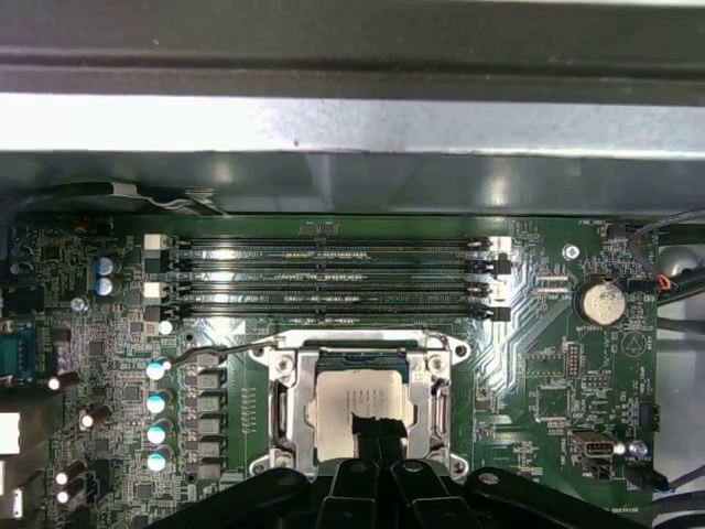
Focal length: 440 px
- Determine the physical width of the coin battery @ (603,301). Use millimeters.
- 24 mm
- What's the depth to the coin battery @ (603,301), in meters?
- 0.204 m
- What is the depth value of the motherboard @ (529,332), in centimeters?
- 20.9 cm
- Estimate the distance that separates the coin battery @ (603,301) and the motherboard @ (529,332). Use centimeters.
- 3.7 cm
